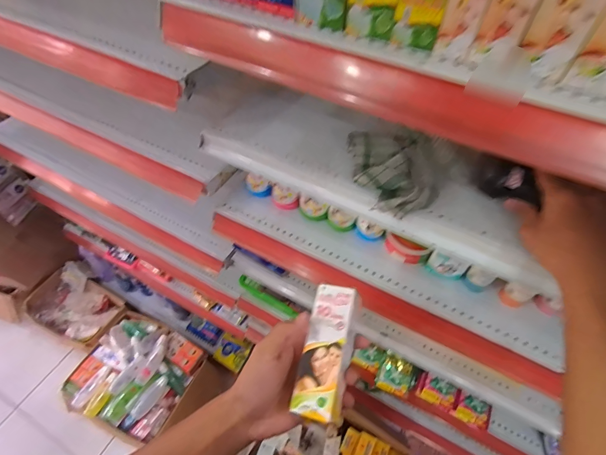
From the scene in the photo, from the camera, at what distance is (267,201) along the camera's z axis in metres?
0.610

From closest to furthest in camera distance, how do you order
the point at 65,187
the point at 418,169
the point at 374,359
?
the point at 418,169 → the point at 374,359 → the point at 65,187

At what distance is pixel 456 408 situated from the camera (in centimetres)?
72.9

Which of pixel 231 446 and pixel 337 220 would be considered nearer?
pixel 231 446

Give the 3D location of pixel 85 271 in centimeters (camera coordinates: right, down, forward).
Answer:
(-102.5, 20.8, 160.1)

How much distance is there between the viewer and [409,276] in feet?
1.737

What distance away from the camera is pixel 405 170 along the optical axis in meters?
0.416

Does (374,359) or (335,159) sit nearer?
(335,159)

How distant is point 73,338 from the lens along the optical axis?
4.542 ft

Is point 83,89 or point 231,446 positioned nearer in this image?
point 231,446

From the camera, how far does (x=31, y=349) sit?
148.3 cm

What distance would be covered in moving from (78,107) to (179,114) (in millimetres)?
945

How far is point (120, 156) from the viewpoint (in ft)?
4.551

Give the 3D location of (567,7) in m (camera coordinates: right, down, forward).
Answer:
(0.178, -0.148, 0.229)

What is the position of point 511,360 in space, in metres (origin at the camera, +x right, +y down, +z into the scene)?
(0.298, 0.189, 0.485)

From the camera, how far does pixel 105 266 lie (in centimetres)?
147.2

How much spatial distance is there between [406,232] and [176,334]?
114.9cm

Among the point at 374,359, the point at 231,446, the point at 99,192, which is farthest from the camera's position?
the point at 99,192

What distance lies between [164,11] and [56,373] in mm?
1617

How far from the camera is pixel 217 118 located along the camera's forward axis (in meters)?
0.506

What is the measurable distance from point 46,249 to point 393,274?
5.316ft

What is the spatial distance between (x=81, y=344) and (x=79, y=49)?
111.1cm

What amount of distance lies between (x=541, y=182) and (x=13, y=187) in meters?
1.502
